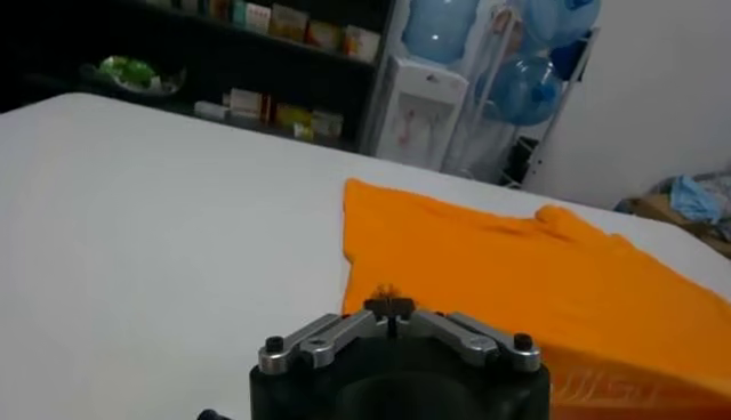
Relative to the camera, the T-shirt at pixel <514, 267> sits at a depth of 0.48 m.
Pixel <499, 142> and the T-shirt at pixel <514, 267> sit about 1.65 m from each other.
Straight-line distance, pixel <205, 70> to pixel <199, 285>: 1.67 m.
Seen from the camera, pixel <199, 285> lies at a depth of 0.32 m.
